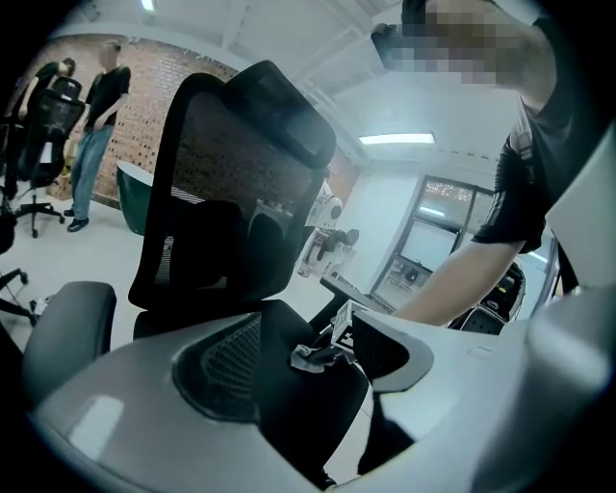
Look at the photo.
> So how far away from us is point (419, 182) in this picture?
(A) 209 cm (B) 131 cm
A
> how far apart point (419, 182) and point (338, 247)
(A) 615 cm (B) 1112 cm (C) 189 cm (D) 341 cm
C
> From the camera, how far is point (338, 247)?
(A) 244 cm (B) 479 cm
A
